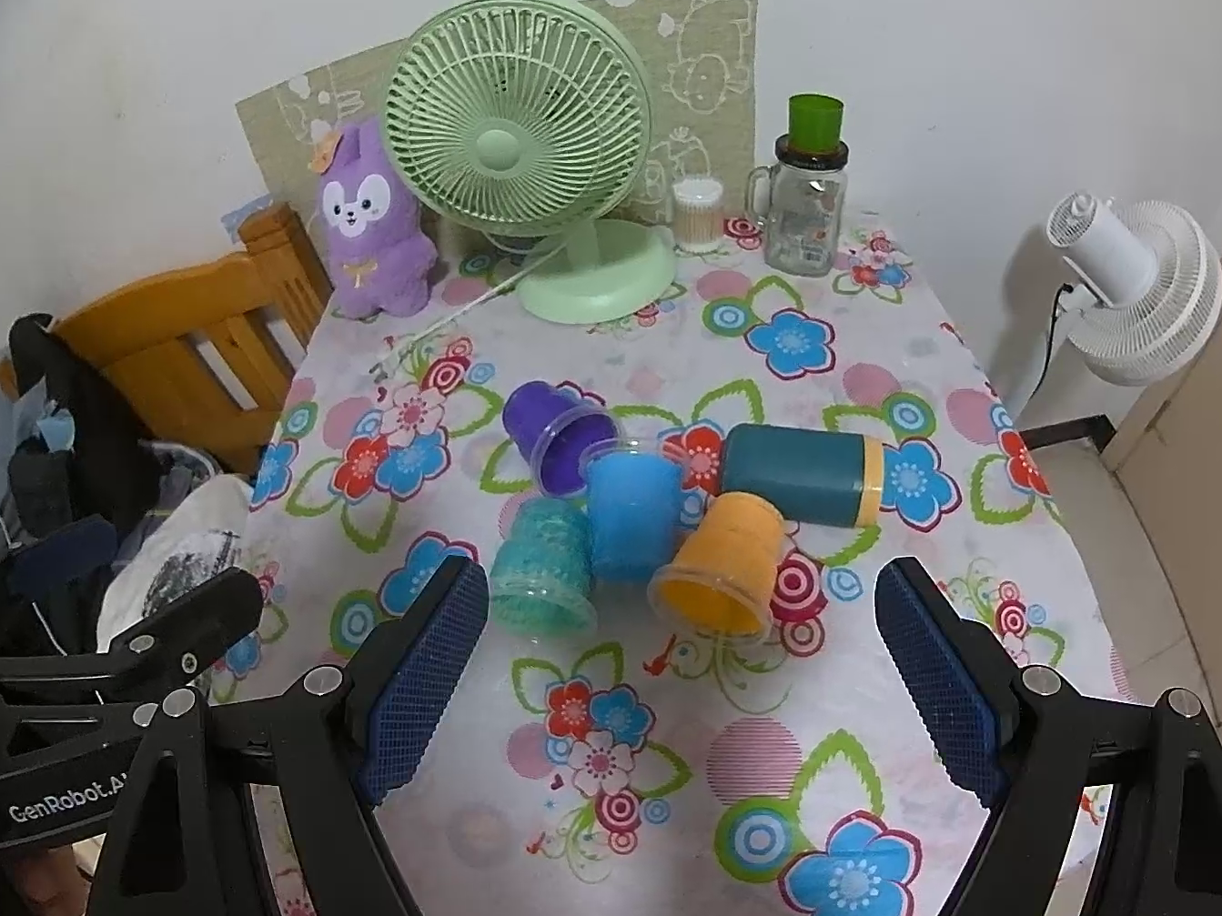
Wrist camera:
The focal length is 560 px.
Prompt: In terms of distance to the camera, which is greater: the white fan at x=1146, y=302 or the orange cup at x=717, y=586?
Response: white fan

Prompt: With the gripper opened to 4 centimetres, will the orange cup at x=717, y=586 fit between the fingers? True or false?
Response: False.

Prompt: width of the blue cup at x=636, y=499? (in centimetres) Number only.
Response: 5.9

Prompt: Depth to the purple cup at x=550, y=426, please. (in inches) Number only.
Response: 14.5

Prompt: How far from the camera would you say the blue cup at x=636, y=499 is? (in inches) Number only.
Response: 13.8

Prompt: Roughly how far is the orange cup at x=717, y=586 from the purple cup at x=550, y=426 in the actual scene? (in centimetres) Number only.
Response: 15.7

